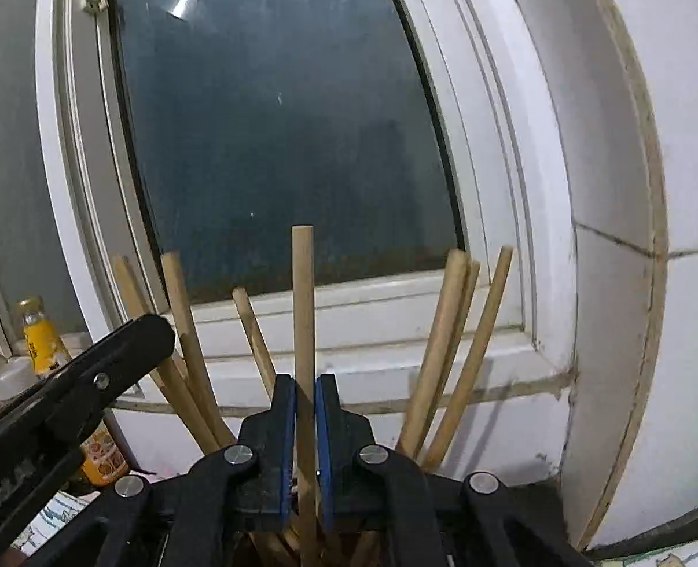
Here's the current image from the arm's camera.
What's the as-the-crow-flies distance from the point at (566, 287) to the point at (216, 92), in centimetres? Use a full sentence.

The real-world distance between the point at (566, 287) and the point at (216, 92) is approximately 36.9 cm.

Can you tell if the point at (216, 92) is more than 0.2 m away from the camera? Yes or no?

Yes

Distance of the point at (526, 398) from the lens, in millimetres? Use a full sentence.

The camera is separated from the point at (526, 398) by 238 mm.

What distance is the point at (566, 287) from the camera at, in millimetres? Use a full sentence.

The range from the camera to the point at (566, 287) is 221 mm.

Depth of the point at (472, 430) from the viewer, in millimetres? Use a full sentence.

The point at (472, 430) appears at a camera distance of 252 mm.

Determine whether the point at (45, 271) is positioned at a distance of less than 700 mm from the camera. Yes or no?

Yes

